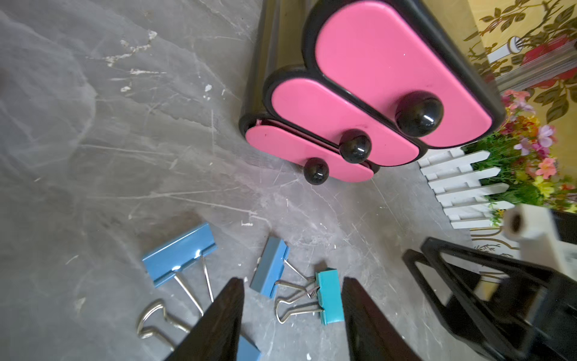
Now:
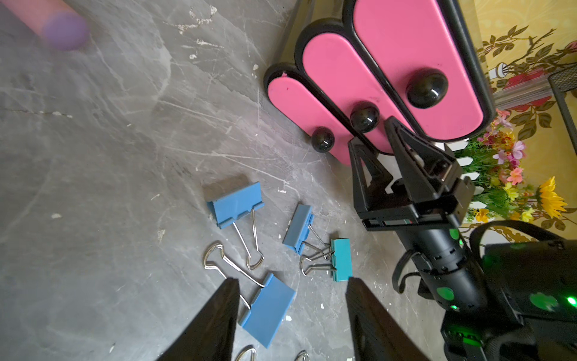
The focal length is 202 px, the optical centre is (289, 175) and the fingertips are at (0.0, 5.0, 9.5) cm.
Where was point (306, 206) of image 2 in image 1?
[276, 240]
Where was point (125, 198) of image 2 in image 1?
[29, 268]
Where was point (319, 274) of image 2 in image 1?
[302, 317]
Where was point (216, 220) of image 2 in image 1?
[150, 277]
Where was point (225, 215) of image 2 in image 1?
[163, 269]
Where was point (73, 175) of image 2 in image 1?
out of view
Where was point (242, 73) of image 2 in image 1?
[190, 97]
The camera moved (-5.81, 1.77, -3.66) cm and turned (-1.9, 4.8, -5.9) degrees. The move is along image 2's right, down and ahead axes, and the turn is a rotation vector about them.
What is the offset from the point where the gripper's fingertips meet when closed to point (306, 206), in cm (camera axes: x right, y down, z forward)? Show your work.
Match in image 1: (276, 240)
Lens distortion: small
With the camera's turn undone = (276, 240) rotated by (1.9, -4.8, 5.9) degrees = (253, 231)
Parallax in x = 253 − 306 = -53 px
Pixels from centre = 253 − 289 = -36 px
Depth = (focal length × move right − pixels from centre × move ahead) ÷ parallax = (202 × (-5.81) − (-36) × (-3.66)) ÷ (-53) = (-1173.62 − 131.76) ÷ (-53) = -1305.38 ÷ (-53) = 24.6 cm
Right of the camera ≈ 2.0 cm
Down from the camera ≈ 3.6 cm
Offset = (right, down, depth) − fingertips = (2.0, 3.6, 24.6) − (0.0, 5.0, 9.5) = (2.0, -1.4, 15.1) cm
Would closing now pinch that exact spot? no
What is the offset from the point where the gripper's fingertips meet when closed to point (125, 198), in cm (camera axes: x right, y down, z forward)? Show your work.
Match in image 1: (29, 268)
Lens distortion: small
With the camera's turn undone = (29, 268) rotated by (1.9, -4.8, 5.9) degrees = (-27, 240)
Parallax in x = -27 − 125 = -152 px
Pixels from centre = -27 − 289 = -316 px
Depth = (focal length × move right − pixels from centre × move ahead) ÷ parallax = (202 × (-5.81) − (-316) × (-3.66)) ÷ (-152) = (-1173.62 − 1156.56) ÷ (-152) = -2330.18 ÷ (-152) = 15.3 cm
Right of the camera = (x − centre x) × depth ÷ focal length = (125 − 289) × 15.3 ÷ 202 = -12.4 cm
Down from the camera = (y − centre y) × depth ÷ focal length = (198 − 175) × 15.3 ÷ 202 = 1.7 cm
Offset = (right, down, depth) − fingertips = (-12.4, 1.7, 15.3) − (0.0, 5.0, 9.5) = (-12.4, -3.3, 5.8) cm
Would closing now pinch that exact spot? no
